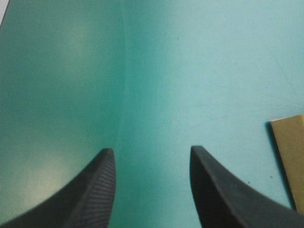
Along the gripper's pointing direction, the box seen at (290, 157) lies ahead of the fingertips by 139 millimeters.
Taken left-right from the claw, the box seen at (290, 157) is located 167 millimeters to the right.
